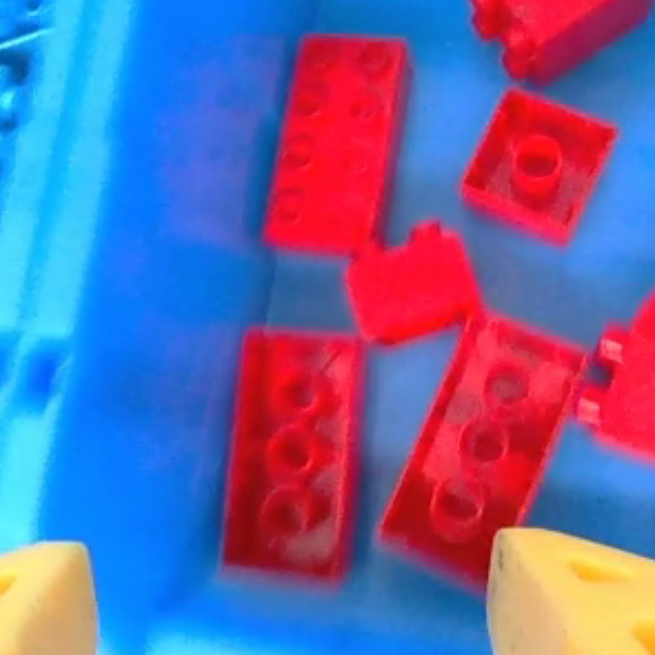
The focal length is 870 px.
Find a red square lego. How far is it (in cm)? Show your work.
Location: (540, 156)
Opposite edges: (510, 223), (562, 108)
Apparent size = √((562 − 510)² + (223 − 108)²) = 126 px
Physical size ≈ 3.4 cm
Depth = focal length × physical size ÷ apparent size = 870 × 3.4 ÷ 126 = 23.5 cm
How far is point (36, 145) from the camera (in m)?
0.17
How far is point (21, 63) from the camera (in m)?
0.29
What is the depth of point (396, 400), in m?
0.24
